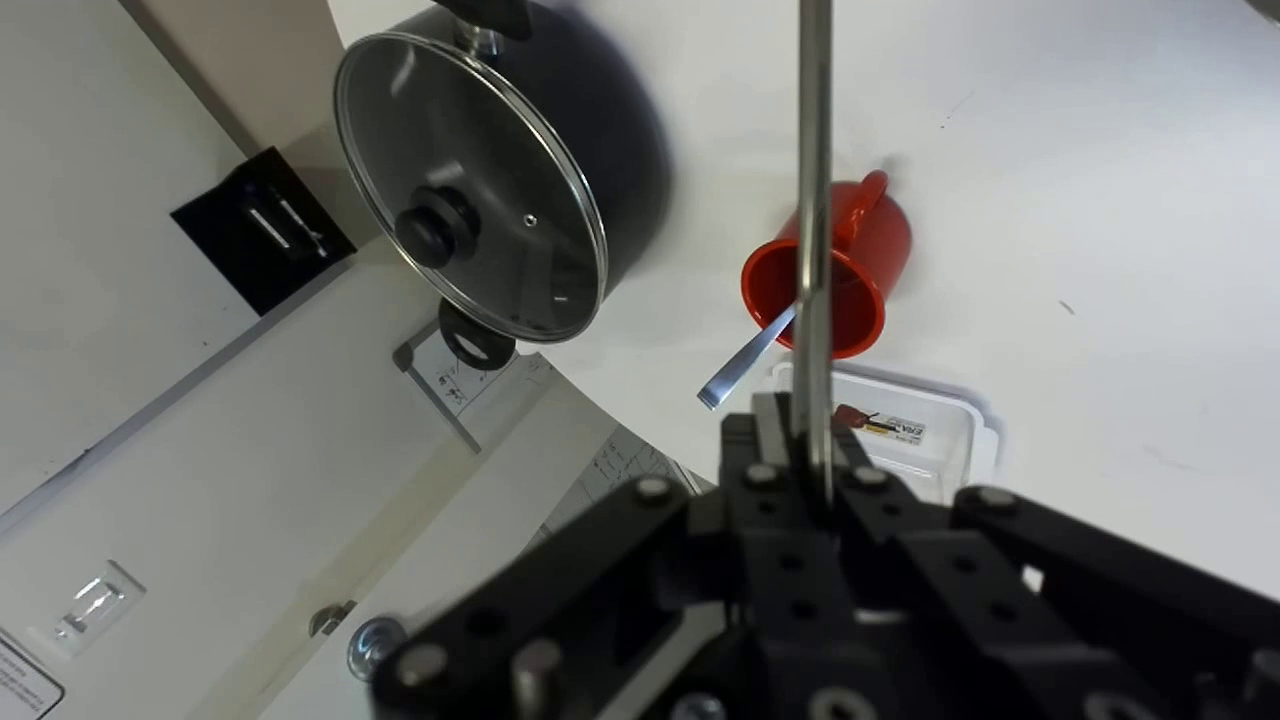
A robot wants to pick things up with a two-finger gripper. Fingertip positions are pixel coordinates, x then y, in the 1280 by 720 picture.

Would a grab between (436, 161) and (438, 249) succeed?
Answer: Yes

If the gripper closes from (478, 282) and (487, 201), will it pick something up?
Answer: No

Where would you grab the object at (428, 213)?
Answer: [[417, 169], [481, 269]]

